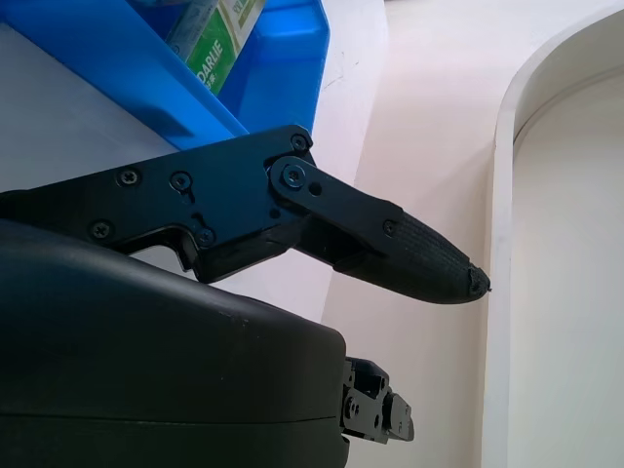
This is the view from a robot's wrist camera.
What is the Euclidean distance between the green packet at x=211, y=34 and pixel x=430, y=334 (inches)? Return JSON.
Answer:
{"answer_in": 32.0}
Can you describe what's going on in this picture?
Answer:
A black robotic hand with jointed fingers reaches in from the left over a pale surface. Behind it is a blue plastic bin with a green and white Darlie box inside, and a white curved-edged tray or container sits on the right.
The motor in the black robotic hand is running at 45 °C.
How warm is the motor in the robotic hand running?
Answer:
The motor in the robotic hand is running at 45 °C.
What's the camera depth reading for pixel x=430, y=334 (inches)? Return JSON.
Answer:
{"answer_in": 35.0}
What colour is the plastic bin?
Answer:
Bright blue
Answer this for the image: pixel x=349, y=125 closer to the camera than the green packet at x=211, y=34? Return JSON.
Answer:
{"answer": false}
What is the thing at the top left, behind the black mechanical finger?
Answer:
A plastic bin holding a box
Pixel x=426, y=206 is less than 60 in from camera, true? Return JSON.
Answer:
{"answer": true}
